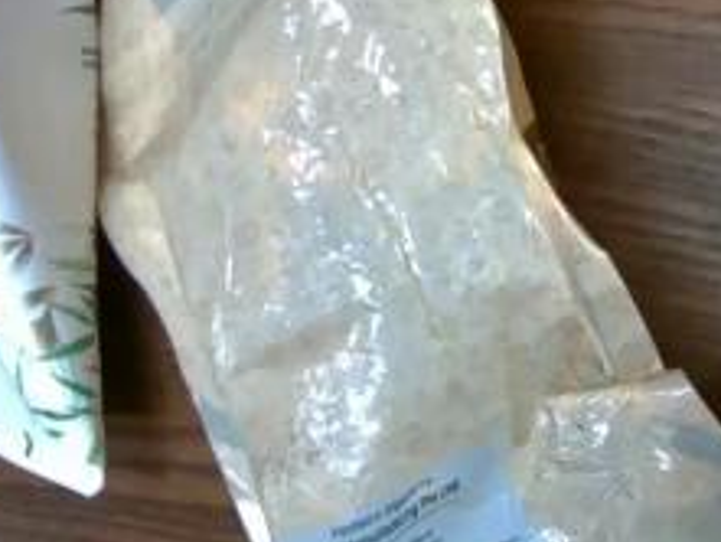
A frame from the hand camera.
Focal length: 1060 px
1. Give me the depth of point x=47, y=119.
about 29.3 centimetres
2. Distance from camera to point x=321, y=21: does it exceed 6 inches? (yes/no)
yes
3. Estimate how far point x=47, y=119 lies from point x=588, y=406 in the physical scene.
about 17.1 centimetres
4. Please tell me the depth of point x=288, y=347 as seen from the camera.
about 25.2 centimetres
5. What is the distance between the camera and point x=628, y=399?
about 19.3 centimetres
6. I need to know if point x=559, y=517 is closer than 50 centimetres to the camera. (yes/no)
yes
